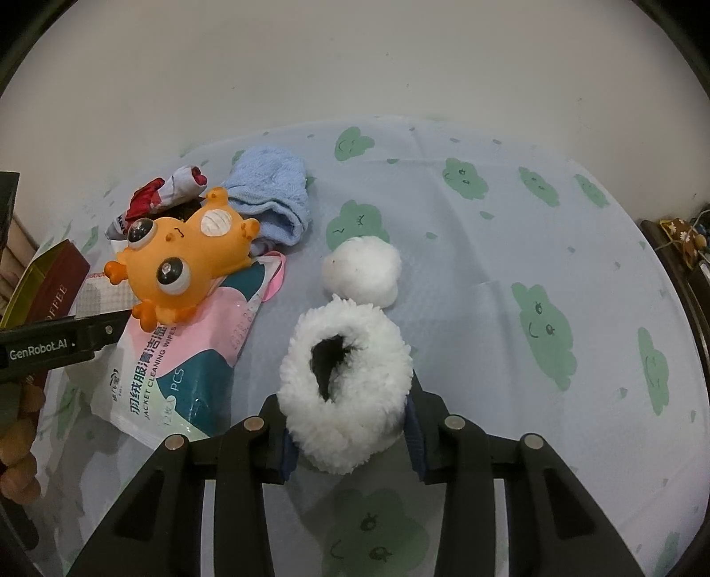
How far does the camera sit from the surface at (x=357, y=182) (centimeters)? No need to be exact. About 23 cm.
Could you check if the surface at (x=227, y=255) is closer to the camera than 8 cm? No.
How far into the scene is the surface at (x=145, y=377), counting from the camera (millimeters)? It's about 103 mm away.
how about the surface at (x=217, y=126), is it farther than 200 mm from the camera Yes.
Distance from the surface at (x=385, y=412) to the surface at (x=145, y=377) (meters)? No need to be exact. 0.12 m or so.
